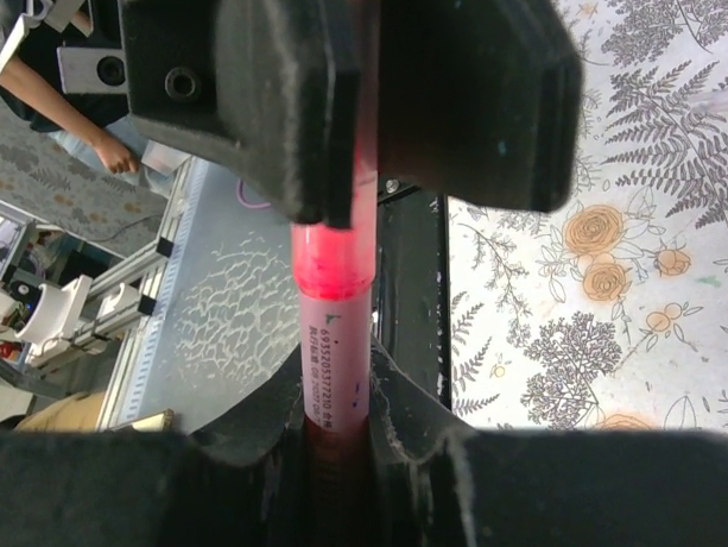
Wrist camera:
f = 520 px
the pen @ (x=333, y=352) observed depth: 8.2 cm
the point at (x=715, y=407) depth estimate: 27.0 cm
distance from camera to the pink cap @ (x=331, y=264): 7.4 cm
